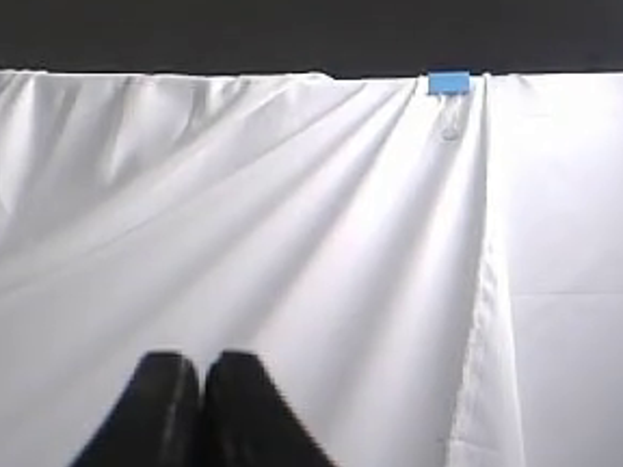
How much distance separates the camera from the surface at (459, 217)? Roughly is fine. around 1.3 m
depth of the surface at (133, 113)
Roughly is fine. around 1.3 m
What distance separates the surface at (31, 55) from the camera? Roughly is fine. around 3.2 m
